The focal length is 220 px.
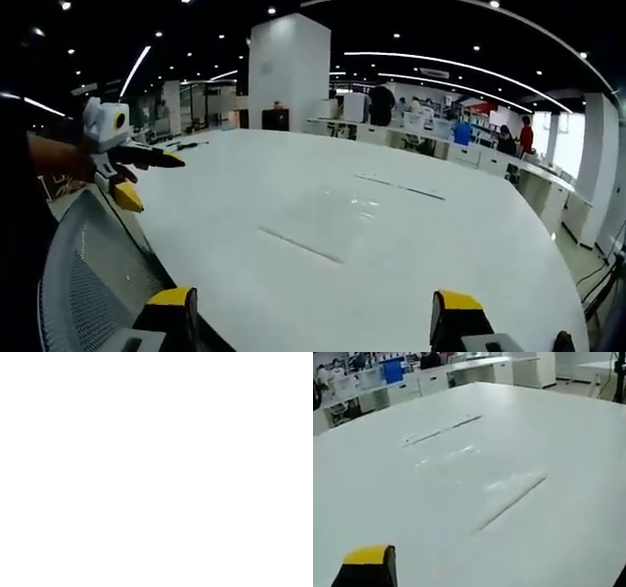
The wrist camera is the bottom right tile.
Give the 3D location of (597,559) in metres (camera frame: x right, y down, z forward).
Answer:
(0.151, 0.118, 0.220)

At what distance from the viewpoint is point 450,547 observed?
29.4cm

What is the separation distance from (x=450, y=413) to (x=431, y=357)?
12.206 feet

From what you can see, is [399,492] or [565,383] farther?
[565,383]

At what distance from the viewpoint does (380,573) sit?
0.275 feet

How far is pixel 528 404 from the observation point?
31.85 inches

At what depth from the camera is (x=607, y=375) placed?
176.4 cm

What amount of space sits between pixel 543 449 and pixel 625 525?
0.275m

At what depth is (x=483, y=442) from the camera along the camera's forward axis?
56.7 cm

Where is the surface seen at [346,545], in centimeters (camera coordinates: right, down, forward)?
(-21.5, 13.2, 31.5)

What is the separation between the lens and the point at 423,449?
0.587 meters

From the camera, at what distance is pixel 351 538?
0.326 meters

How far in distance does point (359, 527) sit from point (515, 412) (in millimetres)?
617

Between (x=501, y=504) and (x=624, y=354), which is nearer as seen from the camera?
(x=501, y=504)

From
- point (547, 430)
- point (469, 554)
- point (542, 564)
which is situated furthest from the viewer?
point (547, 430)

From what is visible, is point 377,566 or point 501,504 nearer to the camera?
point 377,566

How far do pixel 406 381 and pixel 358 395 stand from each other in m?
0.622

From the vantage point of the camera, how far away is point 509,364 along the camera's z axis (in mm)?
3305

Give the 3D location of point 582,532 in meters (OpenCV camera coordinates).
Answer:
(0.151, 0.092, 0.264)

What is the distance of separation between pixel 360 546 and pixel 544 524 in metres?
0.293

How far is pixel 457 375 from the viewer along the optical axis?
3.679 m

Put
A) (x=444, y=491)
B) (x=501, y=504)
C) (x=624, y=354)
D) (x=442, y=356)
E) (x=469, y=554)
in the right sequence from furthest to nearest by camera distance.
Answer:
(x=442, y=356) > (x=624, y=354) > (x=444, y=491) > (x=501, y=504) > (x=469, y=554)

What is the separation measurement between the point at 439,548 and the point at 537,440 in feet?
1.207
